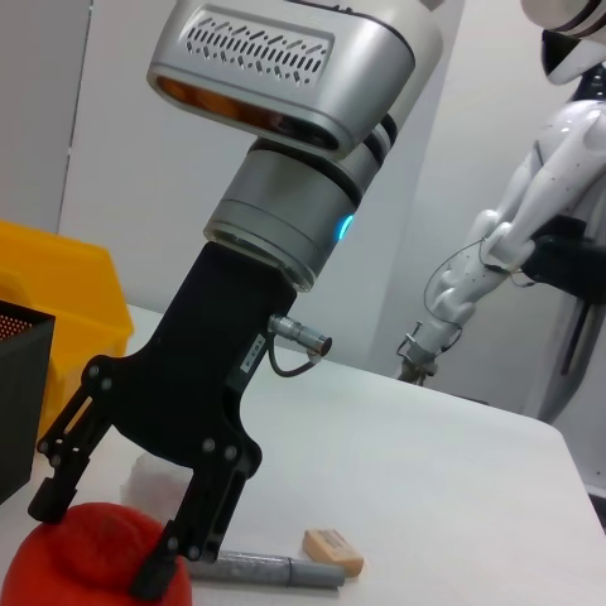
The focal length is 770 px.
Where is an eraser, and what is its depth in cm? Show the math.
Position in the image: (326, 546)
Endpoints: (305, 536), (362, 563)
Size in pixels = √((362 - 305)² + (563 - 536)²) = 63 px
Physical size ≈ 3.6 cm
Depth = focal length × physical size / size in pixels = 770 × 3.6 / 63 = 44.0 cm
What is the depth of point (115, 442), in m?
0.56
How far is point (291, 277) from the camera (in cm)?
34.3
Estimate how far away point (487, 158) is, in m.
2.38
